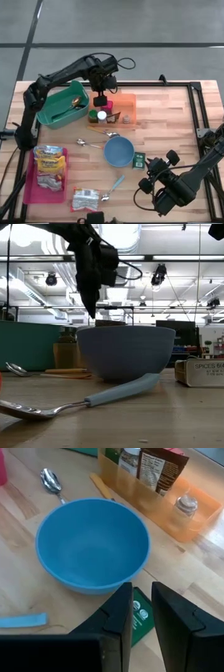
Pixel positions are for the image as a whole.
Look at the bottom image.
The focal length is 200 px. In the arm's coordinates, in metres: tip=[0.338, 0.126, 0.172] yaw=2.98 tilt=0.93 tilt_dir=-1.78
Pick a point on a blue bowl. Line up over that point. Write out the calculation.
Blue bowl: pixel (92, 544)
Where the gripper would land: (125, 648)
Offset right in the picture ≈ -0.056 m
Offset up in the picture ≈ 0.154 m
Picture right, in the arm's axes = (cos(yaw), sin(yaw)) = (cos(2.98), sin(2.98)) = (-0.987, 0.161)
Picture up, in the arm's axes = (-sin(yaw), cos(yaw)) = (-0.161, -0.987)
Move = offset right × picture right + offset up × picture up = -0.056 × (-0.987, 0.161) + 0.154 × (-0.161, -0.987) = (0.030, -0.161) m
Target = tip + move = (0.338, 0.126) + (0.030, -0.161) = (0.368, -0.035) m
Length of the move = √(0.030² + (-0.161)²) = 0.164 m
Lined up before the move (within 0.02 m)? 0.164 ≥ 0.02, so no
